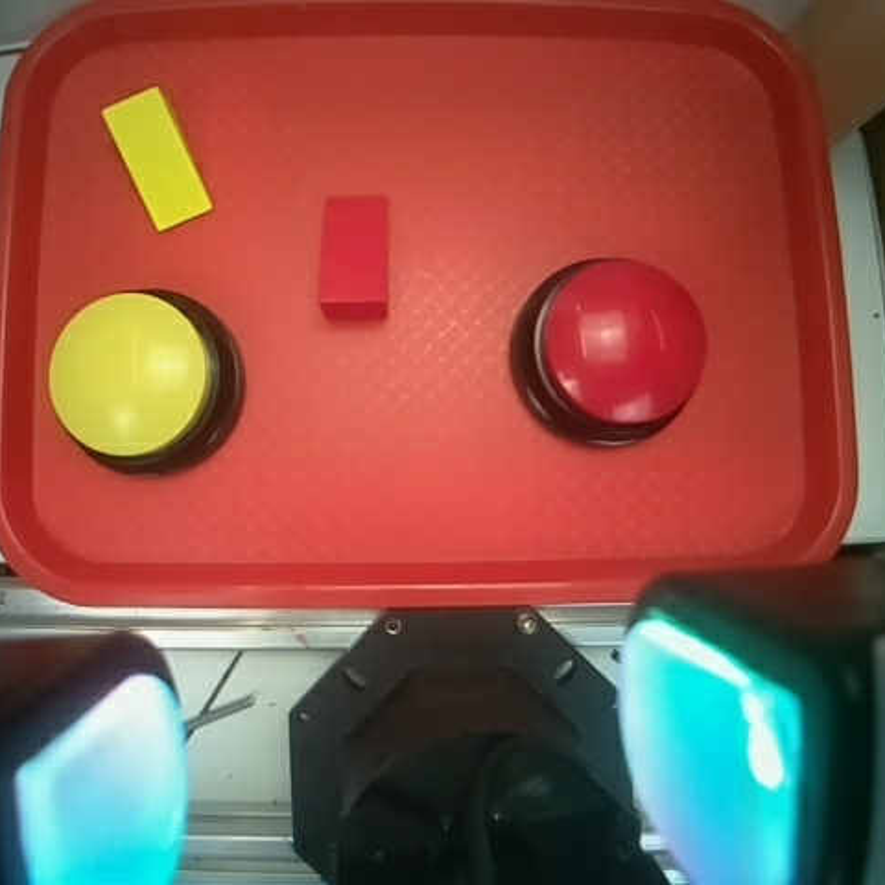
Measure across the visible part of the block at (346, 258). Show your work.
Physical span ≈ 3.0 cm
Edge pixels: (319, 258), (388, 258)
Span in the image = 388 - 319 = 69 px
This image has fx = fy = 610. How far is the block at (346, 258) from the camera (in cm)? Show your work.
Distance = focal length * physical span / span in the image = 610 * 3.0 / 69 = 26.5 cm
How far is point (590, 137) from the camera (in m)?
0.297
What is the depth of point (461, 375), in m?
0.289
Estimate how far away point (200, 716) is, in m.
0.284
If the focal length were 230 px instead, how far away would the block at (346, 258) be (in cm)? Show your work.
Distance = focal length * physical span / span in the image = 230 * 3.0 / 69 = 10.0 cm
